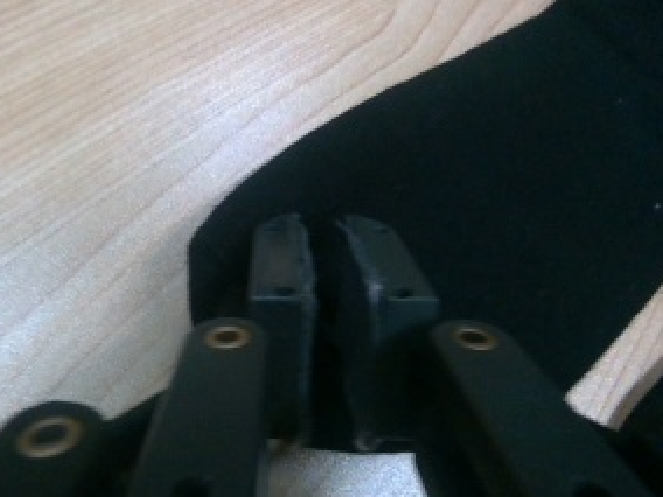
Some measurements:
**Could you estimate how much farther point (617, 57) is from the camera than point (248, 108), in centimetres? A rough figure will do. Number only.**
4

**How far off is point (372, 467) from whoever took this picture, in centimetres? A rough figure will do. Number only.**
10

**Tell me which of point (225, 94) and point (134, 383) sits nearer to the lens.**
point (134, 383)

